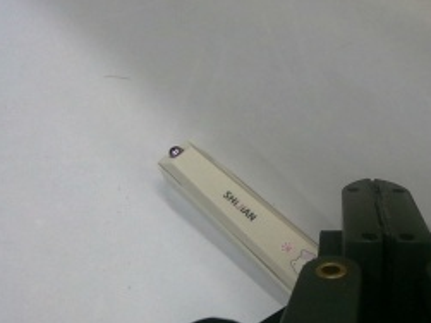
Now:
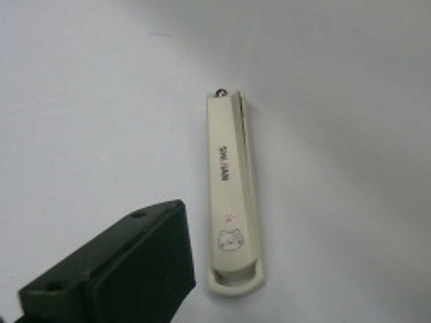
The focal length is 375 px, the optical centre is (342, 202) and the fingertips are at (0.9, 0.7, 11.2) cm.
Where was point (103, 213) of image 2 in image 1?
[35, 291]
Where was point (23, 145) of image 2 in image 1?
out of view
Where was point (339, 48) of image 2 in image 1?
[310, 92]
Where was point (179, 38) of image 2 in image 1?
[137, 81]
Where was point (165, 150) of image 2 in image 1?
[112, 212]
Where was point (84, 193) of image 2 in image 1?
[15, 266]
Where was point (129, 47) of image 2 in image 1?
[81, 91]
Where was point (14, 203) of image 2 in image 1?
out of view
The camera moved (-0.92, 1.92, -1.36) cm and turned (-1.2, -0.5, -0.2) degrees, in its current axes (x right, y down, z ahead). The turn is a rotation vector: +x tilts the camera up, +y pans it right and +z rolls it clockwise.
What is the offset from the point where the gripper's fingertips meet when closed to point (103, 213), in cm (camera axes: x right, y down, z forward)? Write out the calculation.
Match in image 1: (35, 291)
Lens distortion: small
With the camera's turn undone = (35, 291) rotated by (1.2, 0.5, 0.2) degrees = (42, 281)
Disparity in y = 281 - 213 = 68 px
Pixels from centre = 281 - 202 = 79 px
Depth = (focal length × move down - pixels from centre × move ahead) / disparity = (375 × 1.92 - 79 × (-1.36)) / 68 = (720 - (-107.44)) / 68 = 827.44 / 68 = 12.2 cm
Right of the camera = (x - centre x) × depth / focal length = (103 - 342) × 12.2 / 375 = -7.8 cm
Down from the camera = (y - centre y) × depth / focal length = (213 - 202) × 12.2 / 375 = 0.4 cm
Offset = (right, down, depth) - fingertips = (-7.8, 0.4, 12.2) - (0.9, 0.7, 11.2) = (-8.7, -0.3, 1.0) cm
Would closing now pinch that exact spot? no
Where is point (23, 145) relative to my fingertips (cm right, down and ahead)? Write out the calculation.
Match in image 1: out of view, so can't triangulate
Estimated depth ≈ 13.2 cm
Right of the camera ≈ -11.4 cm
Down from the camera ≈ -2.0 cm
Offset = (right, down, depth) - fingertips = (-11.4, -2.0, 13.2) - (0.9, 0.7, 11.2) = (-12.3, -2.7, 2.0) cm
Would closing now pinch that exact spot? no
